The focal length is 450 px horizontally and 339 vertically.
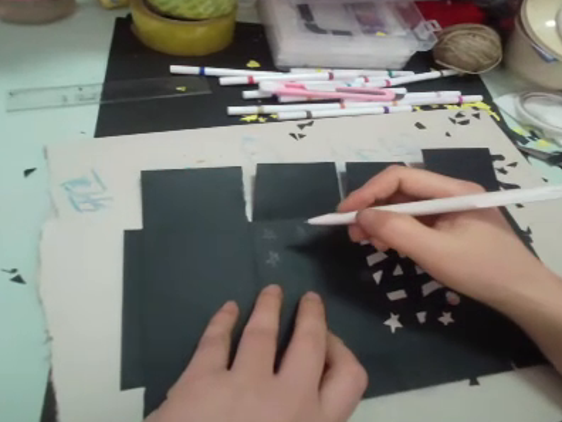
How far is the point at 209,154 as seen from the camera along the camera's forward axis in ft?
1.135

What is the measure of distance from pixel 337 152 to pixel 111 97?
0.643 ft

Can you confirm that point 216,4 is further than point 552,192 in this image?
Yes

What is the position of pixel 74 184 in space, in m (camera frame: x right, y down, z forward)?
(-0.142, -0.026, 0.317)

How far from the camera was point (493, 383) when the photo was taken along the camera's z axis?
0.302m

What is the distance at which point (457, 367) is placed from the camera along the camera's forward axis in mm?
301

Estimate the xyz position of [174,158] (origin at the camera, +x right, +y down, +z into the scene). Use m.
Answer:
(-0.080, -0.054, 0.340)

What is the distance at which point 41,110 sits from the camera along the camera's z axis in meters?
0.348

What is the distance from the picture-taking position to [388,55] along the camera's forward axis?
41.4 centimetres

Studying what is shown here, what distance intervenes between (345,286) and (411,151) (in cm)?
16.4

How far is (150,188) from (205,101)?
0.122 meters

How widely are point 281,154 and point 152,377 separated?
0.677 ft

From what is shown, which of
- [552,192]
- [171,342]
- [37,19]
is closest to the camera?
[552,192]

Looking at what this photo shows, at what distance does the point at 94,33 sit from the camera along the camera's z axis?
398mm

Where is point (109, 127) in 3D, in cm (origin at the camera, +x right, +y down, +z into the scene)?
(-13.5, -8.8, 35.1)

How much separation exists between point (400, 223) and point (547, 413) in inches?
7.58

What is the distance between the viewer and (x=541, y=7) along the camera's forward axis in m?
0.397

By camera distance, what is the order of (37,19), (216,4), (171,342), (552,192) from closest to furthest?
1. (552,192)
2. (171,342)
3. (216,4)
4. (37,19)

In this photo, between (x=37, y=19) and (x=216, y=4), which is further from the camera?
(x=37, y=19)

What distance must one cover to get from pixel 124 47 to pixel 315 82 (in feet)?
0.592

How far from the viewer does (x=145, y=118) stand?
14.16 inches

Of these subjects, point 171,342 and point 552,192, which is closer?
point 552,192

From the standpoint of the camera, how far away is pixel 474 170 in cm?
36.8
